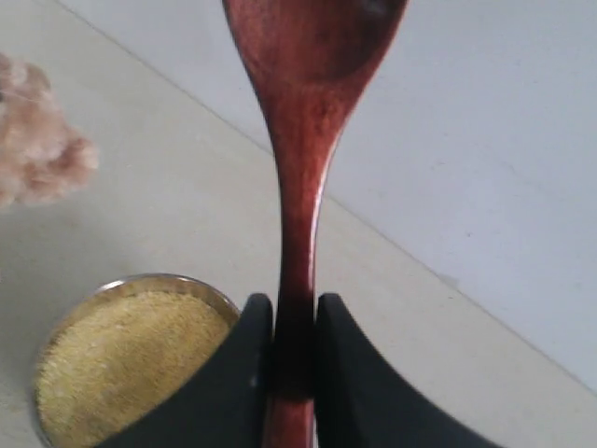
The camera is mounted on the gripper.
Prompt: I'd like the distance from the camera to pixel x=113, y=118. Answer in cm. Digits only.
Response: 55.8

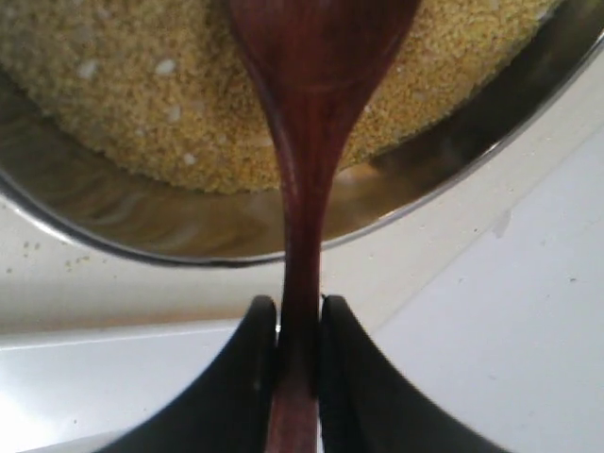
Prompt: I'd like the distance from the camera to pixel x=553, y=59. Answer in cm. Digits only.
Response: 12.1

